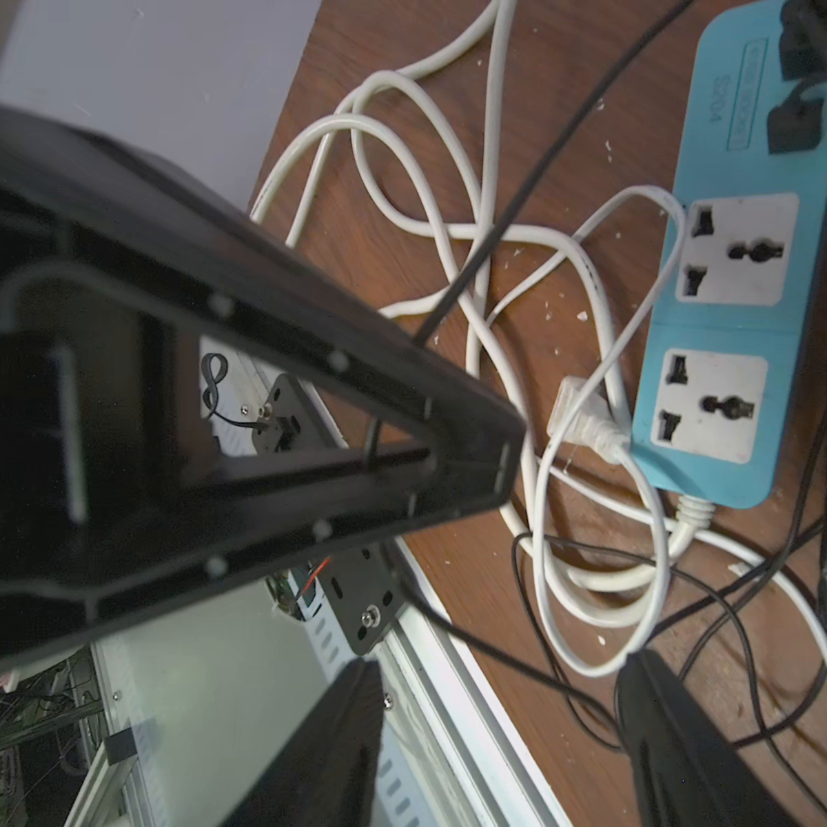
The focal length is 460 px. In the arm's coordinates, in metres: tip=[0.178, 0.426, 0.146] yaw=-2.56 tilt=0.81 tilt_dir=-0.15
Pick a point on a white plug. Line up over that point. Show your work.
White plug: pixel (593, 432)
Going straight down, the gripper lands at: (669, 563)
Offset right in the image ≈ -0.021 m
Offset up in the image ≈ 0.050 m
Image right, in the arm's axes = (cos(yaw), sin(yaw)) = (cos(-2.56), sin(-2.56)) = (-0.836, -0.549)
Image up, in the arm's axes = (-sin(yaw), cos(yaw)) = (0.549, -0.836)
Move = offset right × image right + offset up × image up = -0.021 × (-0.836, -0.549) + 0.050 × (0.549, -0.836) = (0.045, -0.030) m
New position = tip + move = (0.178, 0.426) + (0.045, -0.030) = (0.223, 0.396) m
Length of the move = √(0.045² + (-0.030)²) = 0.054 m
Lined up already (within 0.02 m)? 0.054 ≥ 0.02, so no
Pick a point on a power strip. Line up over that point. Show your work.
Power strip: pixel (730, 317)
Going straight down, the gripper lands at: (669, 563)
Offset right in the image ≈ 0.026 m
Offset up in the image ≈ 0.086 m
Image right, in the arm's axes = (cos(yaw), sin(yaw)) = (cos(-2.56), sin(-2.56)) = (-0.836, -0.549)
Image up, in the arm's axes = (-sin(yaw), cos(yaw)) = (0.549, -0.836)
Move = offset right × image right + offset up × image up = 0.026 × (-0.836, -0.549) + 0.086 × (0.549, -0.836) = (0.025, -0.086) m
New position = tip + move = (0.178, 0.426) + (0.025, -0.086) = (0.203, 0.340) m
Length of the move = √(0.025² + (-0.086)²) = 0.090 m
Lined up already (within 0.02 m)? 0.090 ≥ 0.02, so no
